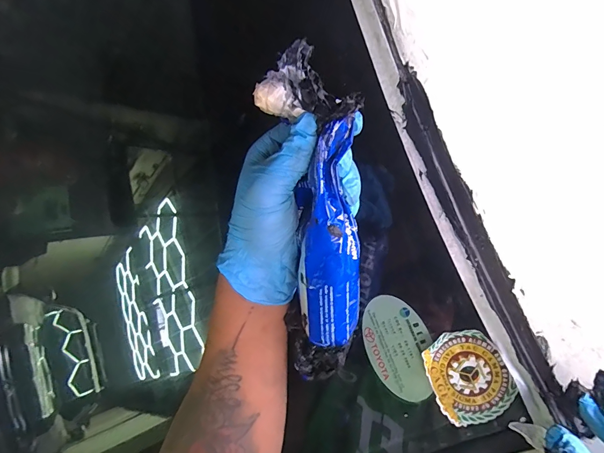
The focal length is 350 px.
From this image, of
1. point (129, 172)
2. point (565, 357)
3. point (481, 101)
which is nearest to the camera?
point (565, 357)

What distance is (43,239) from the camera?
5.152 ft

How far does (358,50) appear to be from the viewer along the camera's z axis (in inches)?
12.77

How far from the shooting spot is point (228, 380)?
0.892 feet

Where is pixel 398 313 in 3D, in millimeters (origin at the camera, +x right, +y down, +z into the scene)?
(81, 73, 291)

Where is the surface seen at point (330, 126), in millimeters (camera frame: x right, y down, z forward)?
(18, -59, 210)

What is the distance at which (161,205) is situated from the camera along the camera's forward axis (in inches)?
63.35

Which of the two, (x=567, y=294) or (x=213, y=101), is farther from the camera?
(x=213, y=101)

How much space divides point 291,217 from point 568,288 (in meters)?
0.211

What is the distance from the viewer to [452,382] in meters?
0.270

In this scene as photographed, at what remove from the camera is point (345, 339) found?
25.2 centimetres

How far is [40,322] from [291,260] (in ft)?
6.621

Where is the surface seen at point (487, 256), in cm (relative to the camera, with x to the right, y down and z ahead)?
(14.5, 2.4, 26.3)

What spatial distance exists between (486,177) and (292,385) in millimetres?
317

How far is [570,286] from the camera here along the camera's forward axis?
245mm

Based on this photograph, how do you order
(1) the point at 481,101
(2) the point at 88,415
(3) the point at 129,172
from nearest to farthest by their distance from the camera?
(1) the point at 481,101
(2) the point at 88,415
(3) the point at 129,172

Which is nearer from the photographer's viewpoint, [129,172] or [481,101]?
[481,101]

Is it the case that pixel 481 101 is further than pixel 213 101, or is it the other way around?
pixel 213 101

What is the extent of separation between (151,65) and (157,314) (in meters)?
0.947

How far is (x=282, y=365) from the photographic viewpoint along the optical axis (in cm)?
28.8

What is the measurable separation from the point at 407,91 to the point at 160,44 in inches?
45.89

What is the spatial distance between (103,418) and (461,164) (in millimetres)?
1398

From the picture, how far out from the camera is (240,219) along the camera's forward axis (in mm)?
248
